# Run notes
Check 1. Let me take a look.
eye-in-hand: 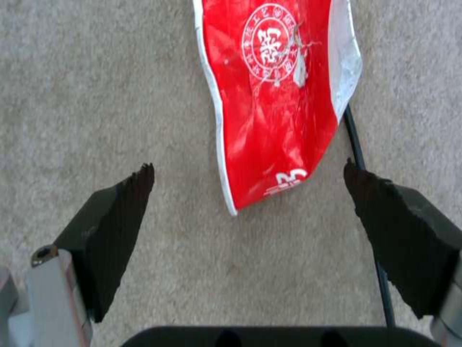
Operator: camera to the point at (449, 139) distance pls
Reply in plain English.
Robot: It's 19.2 cm away.
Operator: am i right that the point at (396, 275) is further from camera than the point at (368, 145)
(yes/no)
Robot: No
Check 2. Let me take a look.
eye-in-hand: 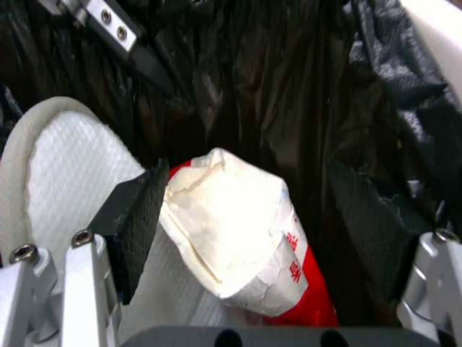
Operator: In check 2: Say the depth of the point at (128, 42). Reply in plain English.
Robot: 14.4 cm from the camera.
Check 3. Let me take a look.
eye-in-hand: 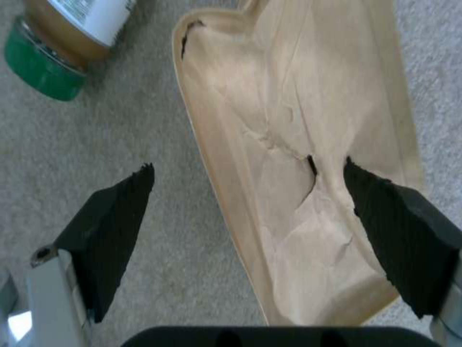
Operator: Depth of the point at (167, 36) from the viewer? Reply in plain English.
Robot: I'd estimate 16.5 cm.
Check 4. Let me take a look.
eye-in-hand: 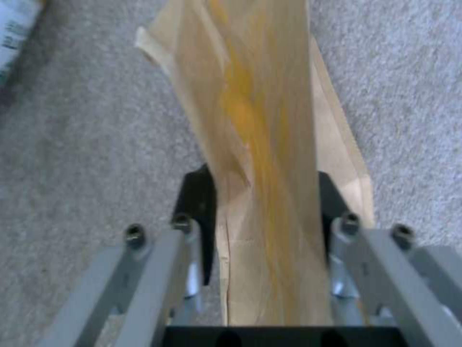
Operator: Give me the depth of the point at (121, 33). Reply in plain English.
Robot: It's about 13.9 cm away.
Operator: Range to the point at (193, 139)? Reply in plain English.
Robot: 14.8 cm, roughly.
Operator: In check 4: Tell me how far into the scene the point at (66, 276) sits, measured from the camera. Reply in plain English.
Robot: About 15.4 cm.
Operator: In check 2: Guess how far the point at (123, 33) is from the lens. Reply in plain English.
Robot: It's roughly 14.3 cm from the lens.
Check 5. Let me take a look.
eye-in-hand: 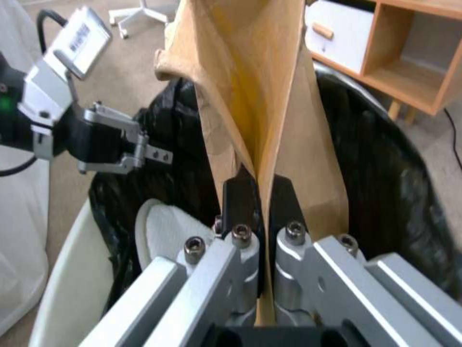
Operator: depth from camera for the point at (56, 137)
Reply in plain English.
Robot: The camera is 21.0 cm from the point at (56, 137).
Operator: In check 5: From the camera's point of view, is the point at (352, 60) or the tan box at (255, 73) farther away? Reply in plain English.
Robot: The point at (352, 60) is further away.
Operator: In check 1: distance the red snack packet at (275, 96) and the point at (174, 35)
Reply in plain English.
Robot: About 8.7 cm apart.
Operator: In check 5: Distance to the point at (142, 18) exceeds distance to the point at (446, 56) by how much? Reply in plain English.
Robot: The point at (142, 18) is farther by 125.1 cm.
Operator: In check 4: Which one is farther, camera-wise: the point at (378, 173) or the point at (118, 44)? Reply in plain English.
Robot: Probably the point at (378, 173).
